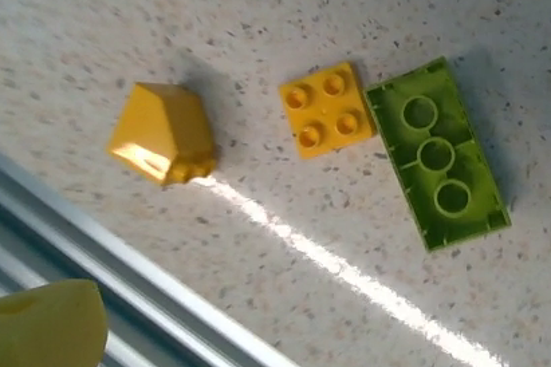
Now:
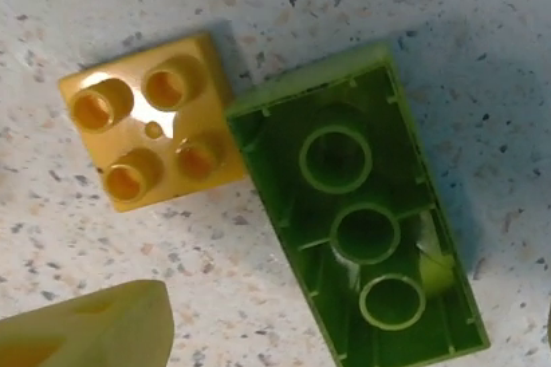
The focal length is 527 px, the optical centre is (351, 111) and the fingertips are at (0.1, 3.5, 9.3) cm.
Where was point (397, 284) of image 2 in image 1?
[455, 188]
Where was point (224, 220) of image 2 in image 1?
[357, 172]
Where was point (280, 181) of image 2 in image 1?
[390, 128]
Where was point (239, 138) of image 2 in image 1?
[370, 102]
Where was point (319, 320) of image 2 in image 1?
[411, 207]
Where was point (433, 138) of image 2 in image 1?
[479, 118]
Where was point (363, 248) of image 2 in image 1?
[435, 165]
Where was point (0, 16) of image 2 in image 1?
[249, 60]
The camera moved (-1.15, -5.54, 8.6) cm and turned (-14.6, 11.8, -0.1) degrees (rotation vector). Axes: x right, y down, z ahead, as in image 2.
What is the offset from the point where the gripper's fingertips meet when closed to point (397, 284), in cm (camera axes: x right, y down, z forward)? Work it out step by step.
Same point in image 1: (455, 188)
Lens distortion: small
Without the rotation = (455, 188) rotated by (14.6, -11.8, 0.1) degrees = (344, 52)
Disparity in y = 52 - 284 = -232 px
Pixels from centre = 52 - 111 = -59 px
Depth = (focal length · move down - pixels from centre · move ahead) / disparity = (527 · (-5.54) - (-59) · 8.6) / (-232) = (-2919.58 - (-507.4)) / (-232) = -2412.18 / (-232) = 10.4 cm
Right of the camera = (x - centre x) · depth / focal length = (397 - 351) · 10.4 / 527 = 0.9 cm
Down from the camera = (y - centre y) · depth / focal length = (284 - 111) · 10.4 / 527 = 3.4 cm
Offset = (right, down, depth) - fingertips = (0.9, 3.4, 10.4) - (0.1, 3.5, 9.3) = (0.8, -0.1, 1.1) cm
Would the fingertips close on that exact spot? maybe
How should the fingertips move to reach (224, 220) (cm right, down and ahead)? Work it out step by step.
Same point in image 1: (357, 172)
Lens distortion: small
Without the rotation = (357, 172) rotated by (14.6, -11.8, 0.1) degrees = (246, 36)
Disparity in y = 36 - 220 = -184 px
Pixels from centre = 36 - 111 = -75 px
Depth = (focal length · move down - pixels from centre · move ahead) / disparity = (527 · (-5.54) - (-75) · 8.6) / (-184) = (-2919.58 - (-645)) / (-184) = -2274.58 / (-184) = 12.4 cm
Right of the camera = (x - centre x) · depth / focal length = (224 - 351) · 12.4 / 527 = -3.0 cm
Down from the camera = (y - centre y) · depth / focal length = (220 - 111) · 12.4 / 527 = 2.6 cm
Offset = (right, down, depth) - fingertips = (-3.0, 2.6, 12.4) - (0.1, 3.5, 9.3) = (-3.1, -0.9, 3.1) cm
Would the fingertips close on that exact spot? no
